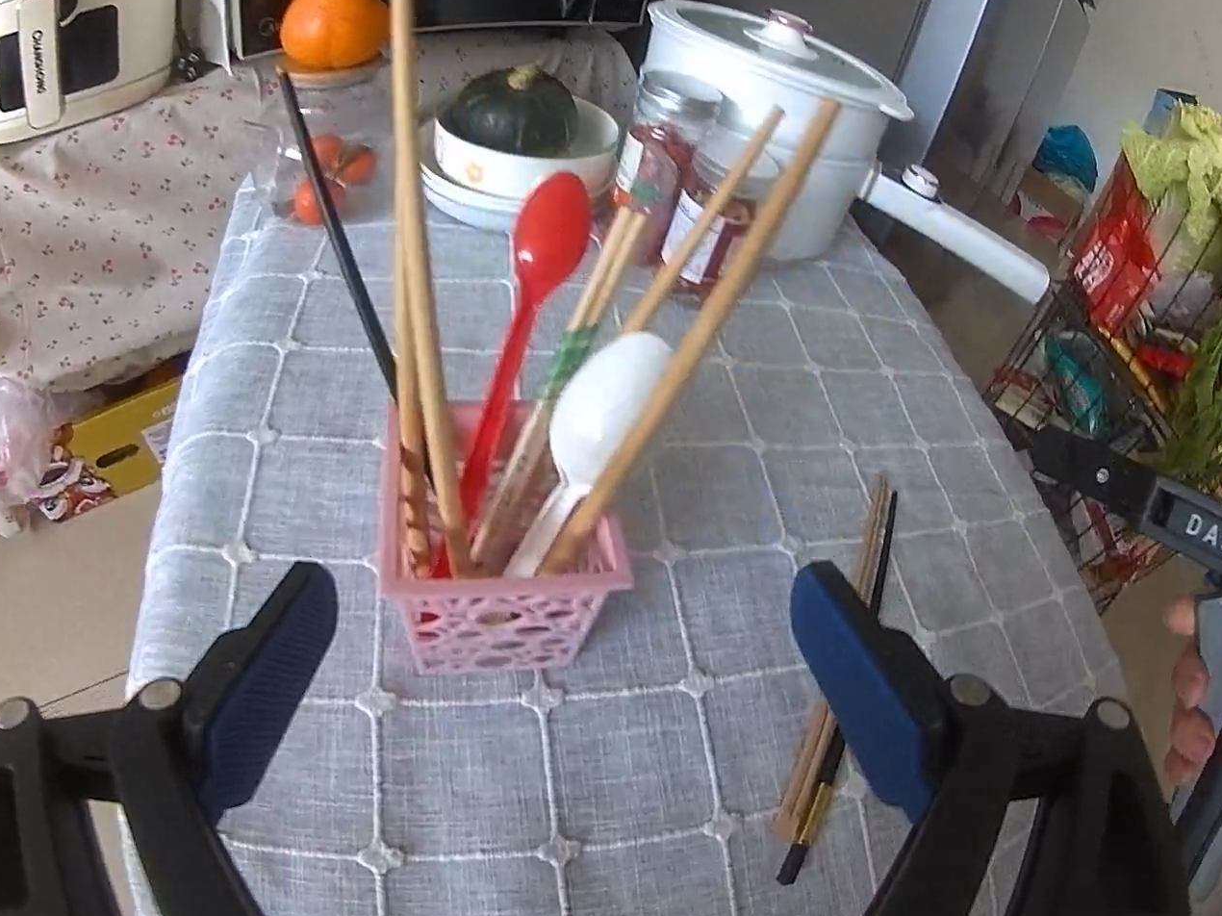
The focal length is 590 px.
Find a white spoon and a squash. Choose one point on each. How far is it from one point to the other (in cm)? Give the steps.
White spoon: pixel (599, 404), depth ≈ 17.5 cm
Squash: pixel (515, 109), depth ≈ 40.0 cm
Offset in the image plane ≈ 22.6 cm
Depth offset = 40.0 - 17.5 = 22.5 cm
Straight-line distance = √(offset in the image plane² + depth offset²) = √(22.6² + 22.5²) = 31.9 cm
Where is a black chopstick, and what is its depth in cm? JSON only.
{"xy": [798, 852], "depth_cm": 18.8}
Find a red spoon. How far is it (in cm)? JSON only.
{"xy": [551, 230], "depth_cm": 19.2}
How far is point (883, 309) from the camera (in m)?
0.476
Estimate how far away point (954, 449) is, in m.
0.374
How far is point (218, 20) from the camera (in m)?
0.383
